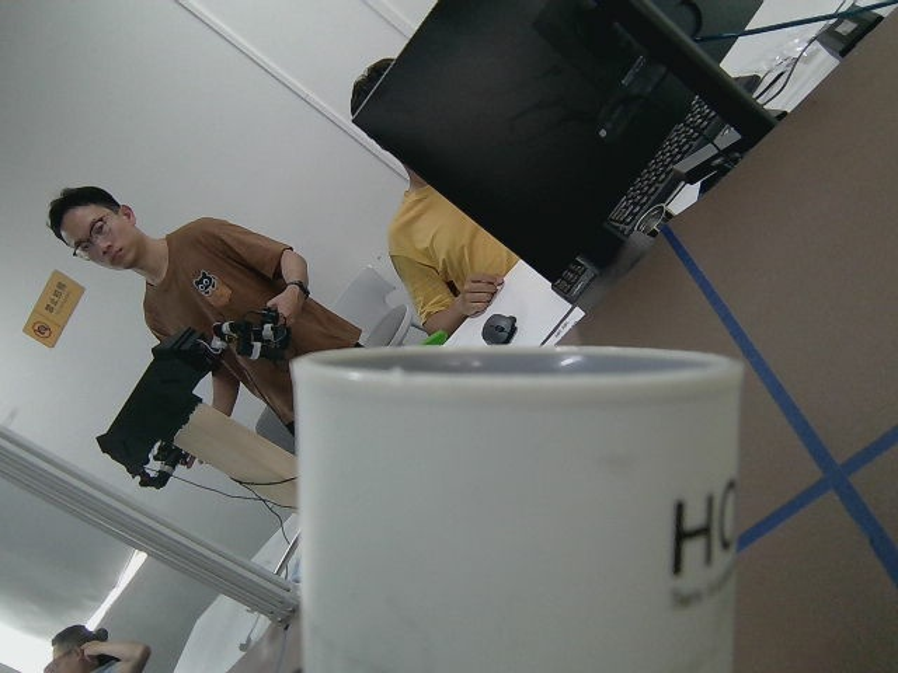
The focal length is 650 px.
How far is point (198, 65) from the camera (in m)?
2.46
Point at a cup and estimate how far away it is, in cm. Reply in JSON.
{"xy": [515, 511], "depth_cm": 10.6}
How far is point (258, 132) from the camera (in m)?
2.57
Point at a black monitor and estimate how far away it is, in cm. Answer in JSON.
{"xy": [531, 108], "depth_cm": 75.5}
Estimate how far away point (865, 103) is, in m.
0.56
